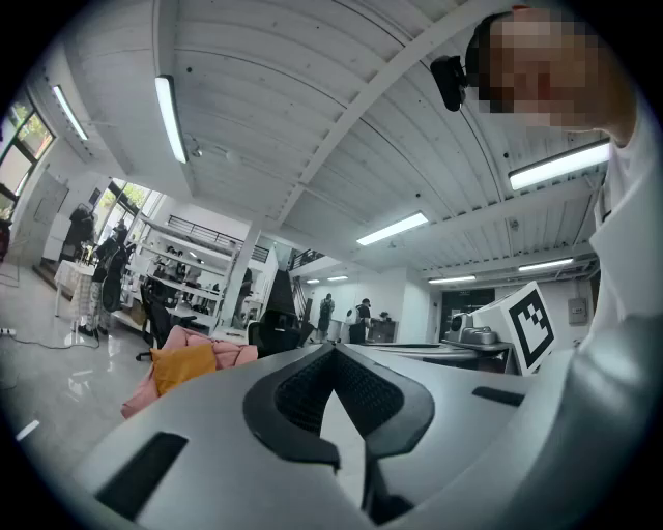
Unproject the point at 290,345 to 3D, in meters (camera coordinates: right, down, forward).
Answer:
(-0.381, 0.736, 1.357)

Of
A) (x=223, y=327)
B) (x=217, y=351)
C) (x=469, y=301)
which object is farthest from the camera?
(x=469, y=301)

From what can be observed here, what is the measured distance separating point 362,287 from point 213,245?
4.182m

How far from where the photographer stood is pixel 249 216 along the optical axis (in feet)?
9.779

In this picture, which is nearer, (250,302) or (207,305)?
(207,305)

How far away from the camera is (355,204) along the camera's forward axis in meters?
2.363

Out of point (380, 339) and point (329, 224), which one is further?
point (380, 339)

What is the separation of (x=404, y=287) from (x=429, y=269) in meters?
1.111

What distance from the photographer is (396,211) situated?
230.3 cm

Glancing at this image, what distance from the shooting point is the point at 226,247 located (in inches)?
91.00

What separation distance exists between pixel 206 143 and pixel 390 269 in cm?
482.8

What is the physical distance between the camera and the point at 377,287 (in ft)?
14.931

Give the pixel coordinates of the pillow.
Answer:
[184, 365]

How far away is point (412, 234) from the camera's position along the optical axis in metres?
2.690

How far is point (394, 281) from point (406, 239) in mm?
1638

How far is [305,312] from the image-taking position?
17.814ft

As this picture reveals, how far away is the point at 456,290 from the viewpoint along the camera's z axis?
181.63 inches

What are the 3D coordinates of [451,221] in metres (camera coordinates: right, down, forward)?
(1.885, -0.725, 2.061)
